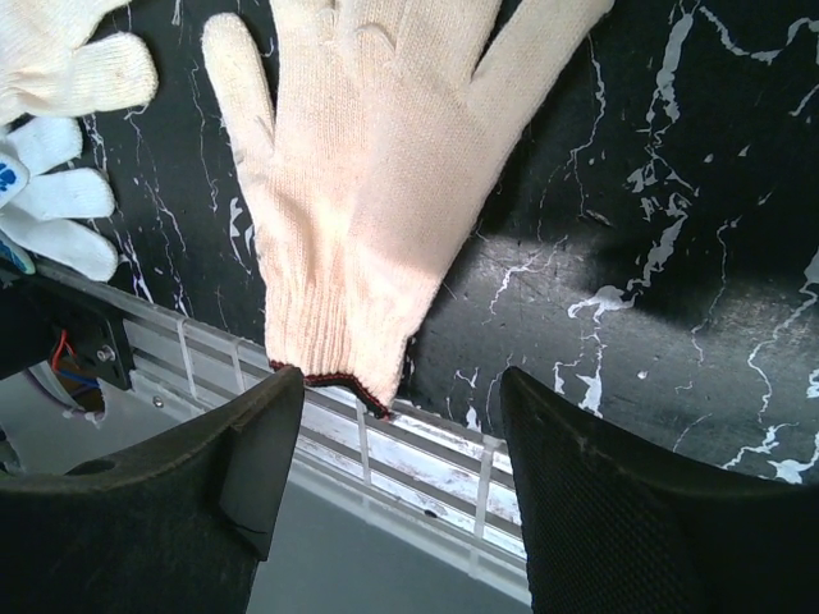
how much left or right till im lined up with the glove seen at (367, 182)
left by 0.5 inches
Is the glove seen at (367, 182) beyond where the jaws end up after a 2 inches advance along their pointing direction?
yes
